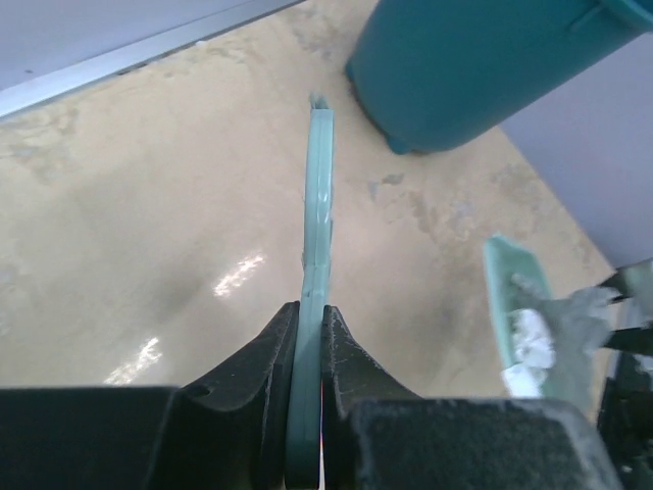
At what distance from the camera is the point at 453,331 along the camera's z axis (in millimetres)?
477

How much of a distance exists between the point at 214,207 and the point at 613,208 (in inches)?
26.87

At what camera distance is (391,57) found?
17.26 inches

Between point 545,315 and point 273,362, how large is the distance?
0.299 m

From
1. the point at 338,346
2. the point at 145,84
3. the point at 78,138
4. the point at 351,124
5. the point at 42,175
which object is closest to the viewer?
the point at 338,346

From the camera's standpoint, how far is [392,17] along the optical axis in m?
0.421

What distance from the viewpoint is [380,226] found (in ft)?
1.556

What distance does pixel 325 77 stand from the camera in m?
0.513

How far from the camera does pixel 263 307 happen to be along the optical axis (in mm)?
372

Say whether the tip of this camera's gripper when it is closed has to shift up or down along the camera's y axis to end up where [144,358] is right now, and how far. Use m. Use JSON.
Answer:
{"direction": "down", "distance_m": 0.062}

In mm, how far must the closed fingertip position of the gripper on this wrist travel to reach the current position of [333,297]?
265

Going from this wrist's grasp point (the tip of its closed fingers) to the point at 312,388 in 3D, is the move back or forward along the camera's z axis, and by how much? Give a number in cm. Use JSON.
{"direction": "back", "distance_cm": 4.2}

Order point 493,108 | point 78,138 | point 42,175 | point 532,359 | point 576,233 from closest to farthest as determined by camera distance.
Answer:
point 532,359
point 42,175
point 78,138
point 493,108
point 576,233

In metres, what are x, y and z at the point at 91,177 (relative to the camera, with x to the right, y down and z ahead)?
(-0.206, -0.061, 0.336)

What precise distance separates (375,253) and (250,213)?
150 mm

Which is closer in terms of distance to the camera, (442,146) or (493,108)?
(493,108)

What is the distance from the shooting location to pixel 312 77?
501 mm

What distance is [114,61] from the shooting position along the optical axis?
0.379 m

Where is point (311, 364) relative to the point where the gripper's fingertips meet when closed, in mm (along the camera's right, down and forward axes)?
(2, 8, -37)

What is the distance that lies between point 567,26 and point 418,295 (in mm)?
295

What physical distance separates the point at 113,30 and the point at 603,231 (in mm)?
811

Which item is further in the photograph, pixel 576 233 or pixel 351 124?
pixel 576 233

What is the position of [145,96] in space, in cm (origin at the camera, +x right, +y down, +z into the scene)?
(-18.3, -14.8, 38.3)

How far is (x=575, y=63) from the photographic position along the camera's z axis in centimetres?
36.7

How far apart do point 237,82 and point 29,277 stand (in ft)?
0.924

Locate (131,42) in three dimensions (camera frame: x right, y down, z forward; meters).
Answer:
(-0.200, -0.204, 0.390)
